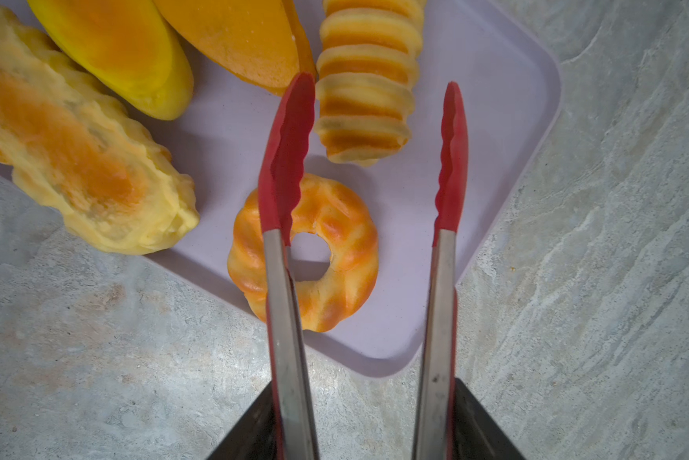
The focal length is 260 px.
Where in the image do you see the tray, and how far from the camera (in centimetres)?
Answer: (x=510, y=110), 20.6 centimetres
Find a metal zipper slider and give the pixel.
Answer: not found
